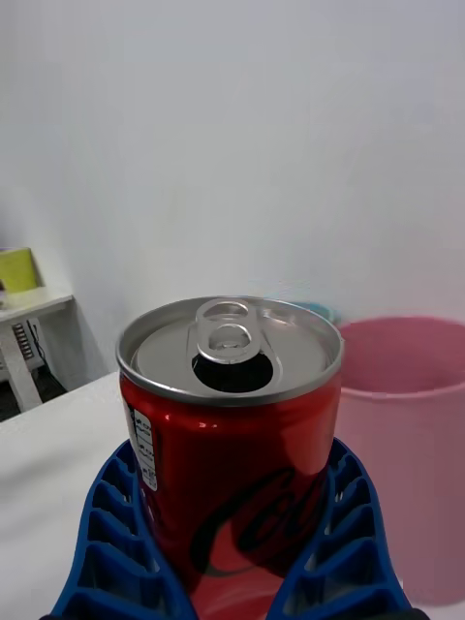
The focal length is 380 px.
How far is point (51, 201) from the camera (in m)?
1.403
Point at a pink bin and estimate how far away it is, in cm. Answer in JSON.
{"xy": [412, 427], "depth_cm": 28.0}
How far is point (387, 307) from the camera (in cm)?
43.7
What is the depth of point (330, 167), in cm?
43.6
